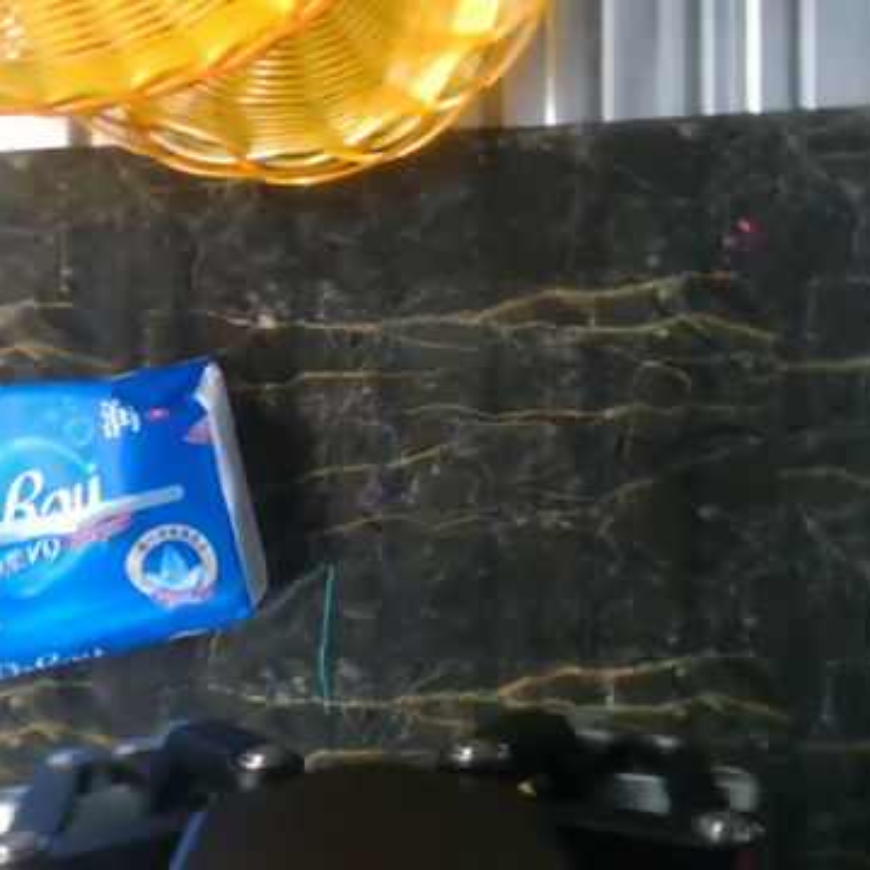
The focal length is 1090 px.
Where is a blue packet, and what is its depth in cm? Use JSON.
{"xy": [35, 511], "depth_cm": 37.7}
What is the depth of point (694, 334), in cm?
42.9
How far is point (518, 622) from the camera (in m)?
0.43
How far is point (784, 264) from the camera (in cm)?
43.0
